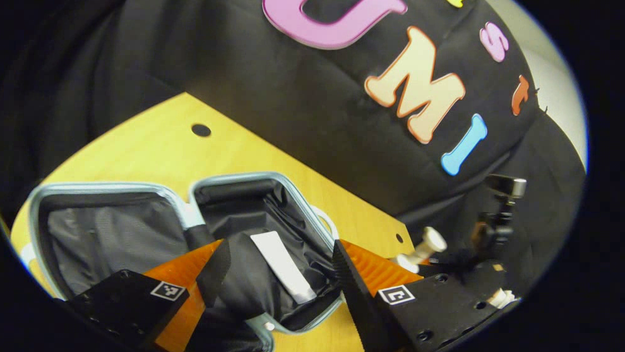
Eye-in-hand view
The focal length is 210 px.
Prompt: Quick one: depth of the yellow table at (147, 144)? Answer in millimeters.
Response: 304 mm

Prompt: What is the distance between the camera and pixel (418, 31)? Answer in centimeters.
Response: 35.2 cm

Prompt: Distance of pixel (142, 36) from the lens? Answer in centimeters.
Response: 28.9 cm

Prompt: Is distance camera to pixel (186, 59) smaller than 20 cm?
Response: no

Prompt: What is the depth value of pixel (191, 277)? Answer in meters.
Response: 0.078 m

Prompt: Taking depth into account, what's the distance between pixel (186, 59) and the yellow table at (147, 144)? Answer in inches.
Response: 12.8 in

